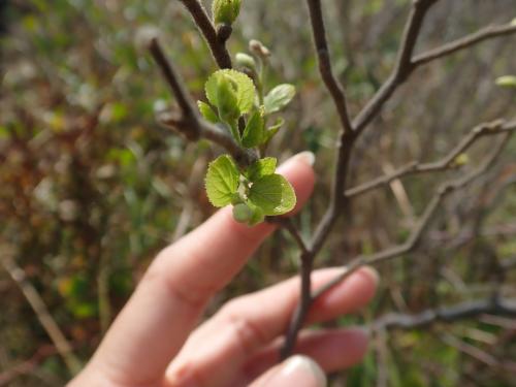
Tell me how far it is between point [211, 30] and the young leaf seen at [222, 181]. 1.8 inches.
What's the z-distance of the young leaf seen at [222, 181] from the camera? 9.2 inches.
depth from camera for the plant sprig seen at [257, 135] 9.3 inches.
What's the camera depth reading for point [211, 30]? 9.3 inches.
